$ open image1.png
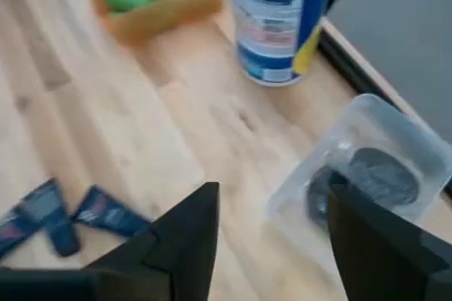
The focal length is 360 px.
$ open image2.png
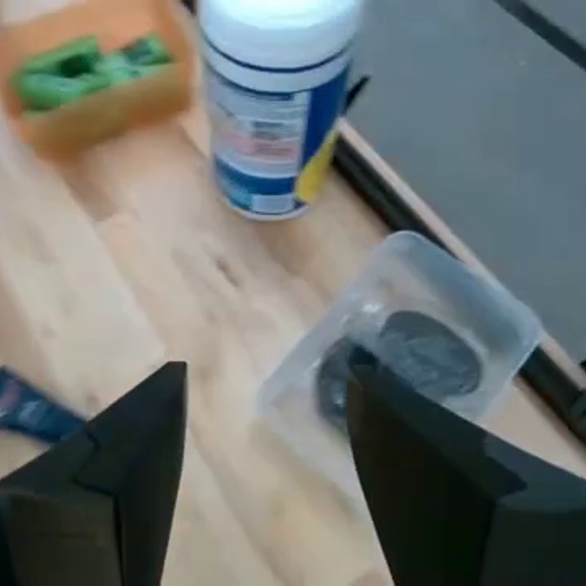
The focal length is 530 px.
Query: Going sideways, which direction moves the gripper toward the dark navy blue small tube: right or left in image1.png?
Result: Left
